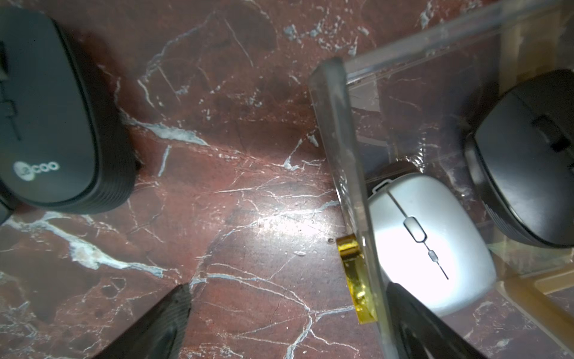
Prompt: Were this image turned on its side clockwise, would the black mouse at [66, 160] be shown below or above the silver mouse at [433, 252]?
(A) above
(B) below
Response: A

Prompt: If this image were spun half a turn, would the gripper appear left of the silver mouse at [433, 252]?
(A) no
(B) yes
Response: A

